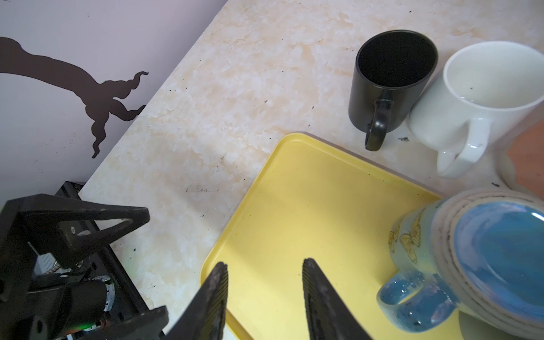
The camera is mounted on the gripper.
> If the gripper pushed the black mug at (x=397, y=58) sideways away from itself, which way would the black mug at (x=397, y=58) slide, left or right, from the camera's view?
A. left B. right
B
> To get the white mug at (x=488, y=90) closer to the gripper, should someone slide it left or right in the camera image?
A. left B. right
A
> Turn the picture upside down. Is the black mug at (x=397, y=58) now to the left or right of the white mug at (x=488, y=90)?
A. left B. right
B
